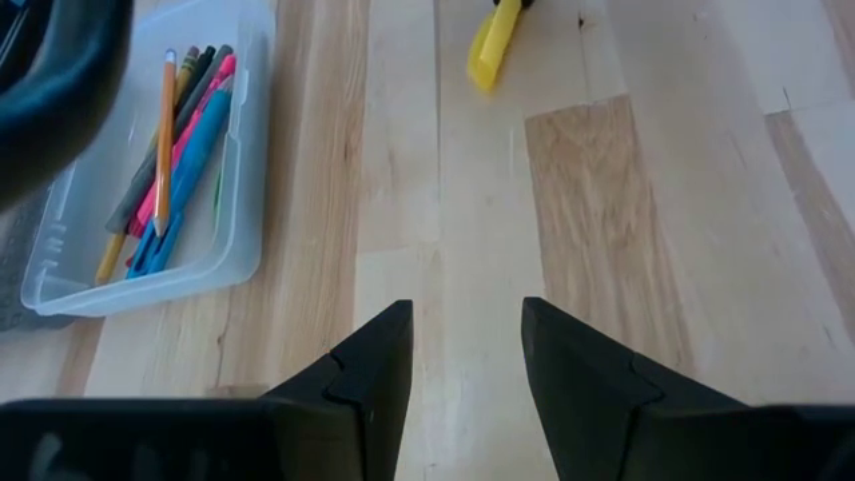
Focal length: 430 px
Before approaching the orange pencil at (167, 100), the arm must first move nineteen centimetres left and five centimetres up.
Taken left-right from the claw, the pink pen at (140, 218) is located eighteen centimetres left.
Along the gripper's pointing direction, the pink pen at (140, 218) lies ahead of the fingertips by fifteen centimetres.
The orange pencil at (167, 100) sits twenty-nine centimetres from the camera.
